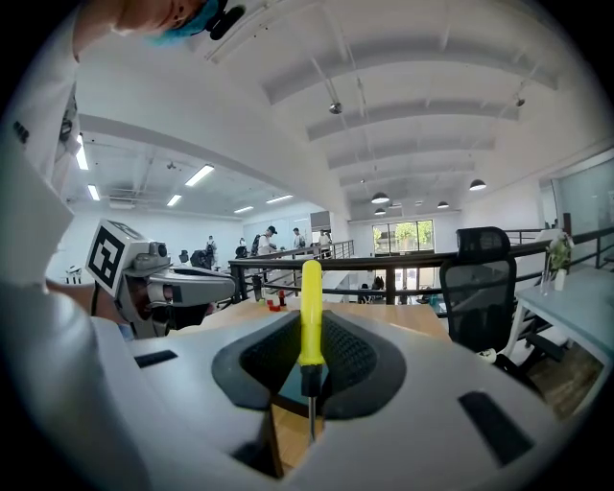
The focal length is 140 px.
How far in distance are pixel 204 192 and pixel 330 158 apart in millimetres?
5010

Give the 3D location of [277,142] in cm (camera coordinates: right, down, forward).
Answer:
(-60.5, -175.1, 225.6)

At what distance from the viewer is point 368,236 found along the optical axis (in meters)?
6.329

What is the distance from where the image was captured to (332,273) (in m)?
4.448

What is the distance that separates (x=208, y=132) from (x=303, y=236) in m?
4.469

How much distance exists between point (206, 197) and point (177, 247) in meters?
2.402

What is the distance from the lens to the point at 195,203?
4.992 m

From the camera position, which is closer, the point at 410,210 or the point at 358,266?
the point at 358,266

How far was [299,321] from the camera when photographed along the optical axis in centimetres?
10.3

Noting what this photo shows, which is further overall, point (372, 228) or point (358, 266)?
point (372, 228)

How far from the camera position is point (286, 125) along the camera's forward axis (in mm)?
2447

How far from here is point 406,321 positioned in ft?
1.804

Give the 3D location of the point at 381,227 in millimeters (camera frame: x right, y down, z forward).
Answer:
(3076, -565, 6019)

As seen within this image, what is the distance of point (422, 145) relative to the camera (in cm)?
311.2

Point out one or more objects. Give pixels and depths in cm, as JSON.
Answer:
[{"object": "yellow-handled screwdriver", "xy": [310, 312], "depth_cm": 10.8}]

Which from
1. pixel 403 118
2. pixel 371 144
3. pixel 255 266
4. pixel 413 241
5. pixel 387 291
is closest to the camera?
pixel 387 291

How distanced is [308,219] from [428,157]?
15.412 feet

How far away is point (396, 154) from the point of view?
11.576 ft
